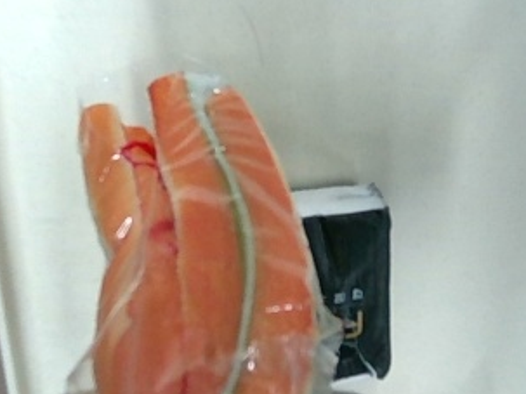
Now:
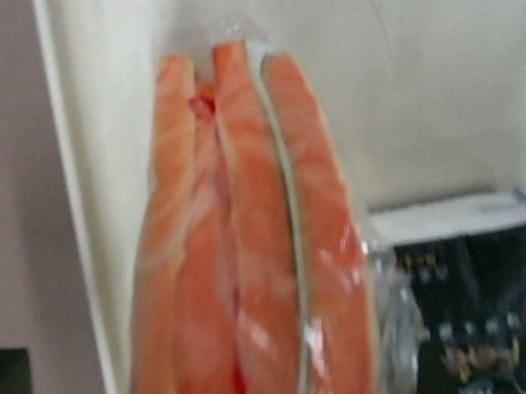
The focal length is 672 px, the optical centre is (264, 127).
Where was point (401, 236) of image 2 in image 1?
hidden
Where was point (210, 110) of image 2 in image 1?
moved
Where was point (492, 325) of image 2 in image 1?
[340, 298]
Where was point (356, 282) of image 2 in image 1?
moved
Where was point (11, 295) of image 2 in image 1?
out of view
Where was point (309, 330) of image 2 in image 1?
moved
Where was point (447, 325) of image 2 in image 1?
hidden
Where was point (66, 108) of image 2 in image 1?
out of view
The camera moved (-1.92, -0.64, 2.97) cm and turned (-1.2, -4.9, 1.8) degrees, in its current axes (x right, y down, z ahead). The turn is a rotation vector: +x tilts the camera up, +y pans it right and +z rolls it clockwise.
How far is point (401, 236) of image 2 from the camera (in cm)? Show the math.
Same point in image 1: hidden, so can't triangulate
Estimated depth ≈ 19.6 cm
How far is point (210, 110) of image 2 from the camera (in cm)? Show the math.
Same point in image 1: it moved, so can't triangulate
Estimated depth ≈ 17.0 cm
